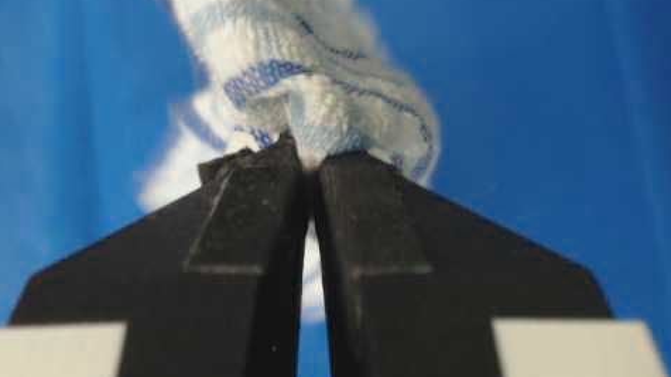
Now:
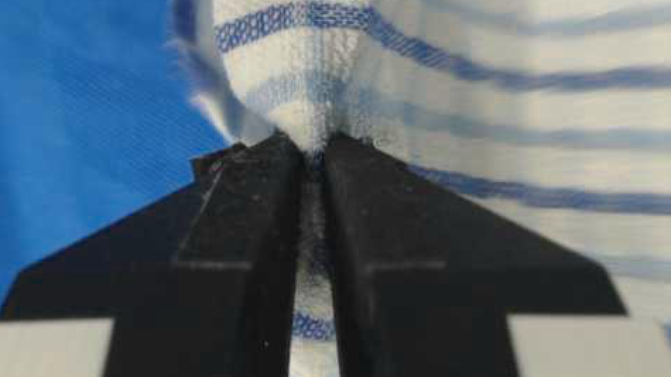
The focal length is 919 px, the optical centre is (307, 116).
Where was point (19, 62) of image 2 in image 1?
[124, 171]
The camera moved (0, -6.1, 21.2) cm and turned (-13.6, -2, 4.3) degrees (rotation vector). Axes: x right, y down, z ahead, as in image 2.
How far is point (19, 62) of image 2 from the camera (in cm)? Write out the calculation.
Match in image 1: (124, 171)
Lens distortion: small
Corrected for the turn = (124, 171) rotated by (13.6, 2, -4.3) degrees = (152, -36)
Parallax in x = 152 − 19 = 133 px
Pixels from centre = 152 − 307 = -155 px
Depth = (focal length × move right − pixels from centre × move ahead) / parallax = (919 × 0 − (-155) × 21.2) / 133 = (0 − (-3286)) / 133 = 3286 / 133 = 24.7 cm
